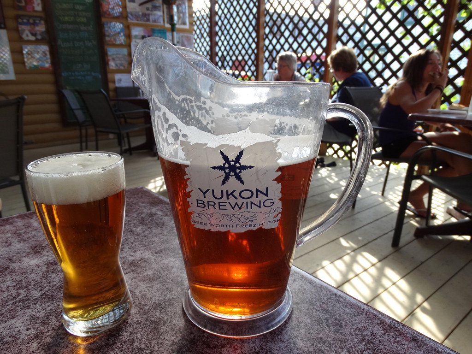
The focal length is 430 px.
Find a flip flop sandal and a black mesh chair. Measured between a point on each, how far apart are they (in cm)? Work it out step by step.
Flip flop sandal: pixel (417, 213), depth ≈ 239.3 cm
Black mesh chair: pixel (373, 114), depth ≈ 278.5 cm
Offset in the image plane ≈ 61.7 cm
Depth offset = 278.5 - 239.3 = 39.2 cm
Total distance = √(offset in the image plane² + depth offset²) = √(61.7² + 39.2²) = 73.1 cm
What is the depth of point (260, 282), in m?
0.710
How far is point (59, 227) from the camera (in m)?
0.702
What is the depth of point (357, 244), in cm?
208.8
